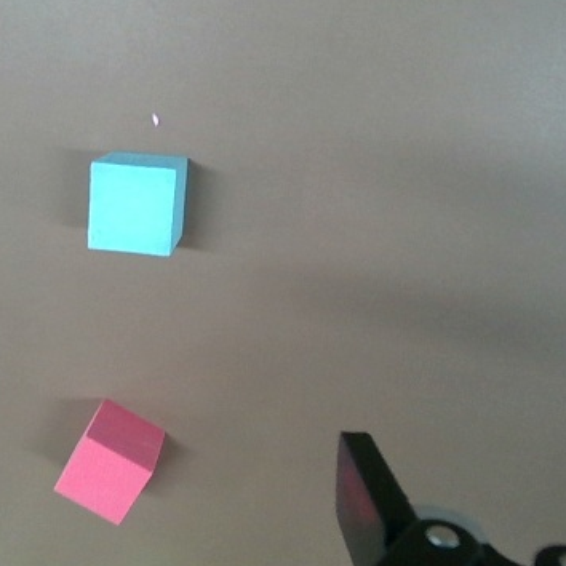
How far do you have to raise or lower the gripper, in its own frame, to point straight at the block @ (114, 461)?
Down 0.147 meters
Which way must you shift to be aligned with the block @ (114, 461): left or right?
left
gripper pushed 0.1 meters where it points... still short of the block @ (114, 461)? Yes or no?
Yes
